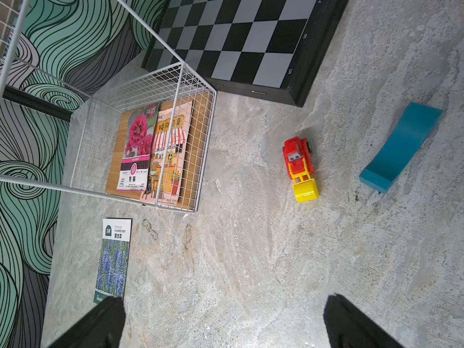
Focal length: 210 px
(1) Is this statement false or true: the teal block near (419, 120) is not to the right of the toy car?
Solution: false
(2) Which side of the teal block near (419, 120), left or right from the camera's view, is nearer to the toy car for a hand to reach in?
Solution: left
